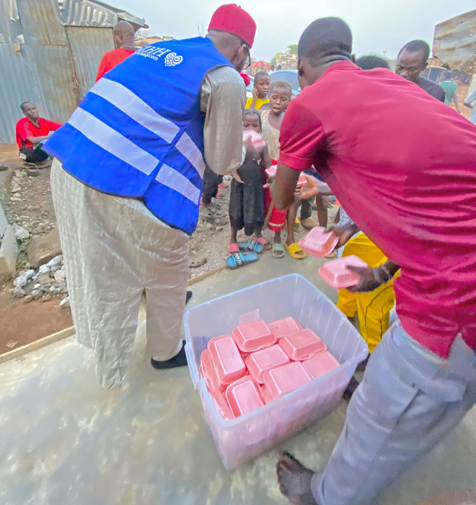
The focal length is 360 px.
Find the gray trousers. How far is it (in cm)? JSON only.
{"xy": [119, 274], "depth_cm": 131.1}
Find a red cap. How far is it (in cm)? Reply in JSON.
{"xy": [234, 22], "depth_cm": 132.3}
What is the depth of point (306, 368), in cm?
147.9
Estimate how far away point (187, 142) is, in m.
1.271
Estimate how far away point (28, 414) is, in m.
1.453
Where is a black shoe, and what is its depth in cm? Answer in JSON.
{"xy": [172, 360], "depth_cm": 164.1}
